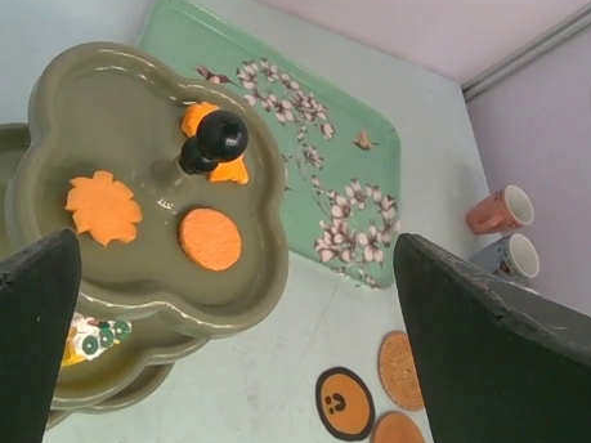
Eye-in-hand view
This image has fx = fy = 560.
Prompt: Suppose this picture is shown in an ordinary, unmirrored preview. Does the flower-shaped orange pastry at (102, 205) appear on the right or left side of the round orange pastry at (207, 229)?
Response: Left

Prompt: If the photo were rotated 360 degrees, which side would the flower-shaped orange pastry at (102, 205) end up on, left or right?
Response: Left

